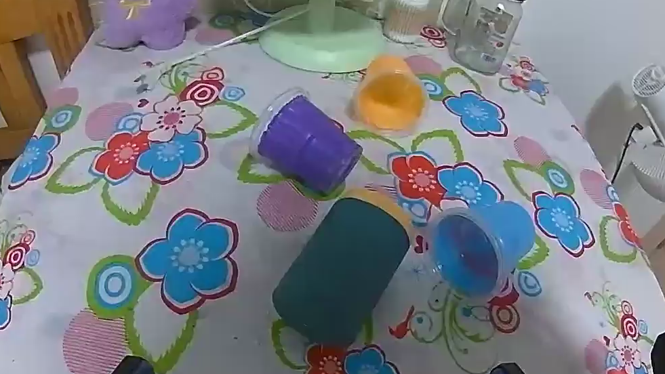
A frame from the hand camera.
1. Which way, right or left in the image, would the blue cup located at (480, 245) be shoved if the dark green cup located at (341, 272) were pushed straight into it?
right
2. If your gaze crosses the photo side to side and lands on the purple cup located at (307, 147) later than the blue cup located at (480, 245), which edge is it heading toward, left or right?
left
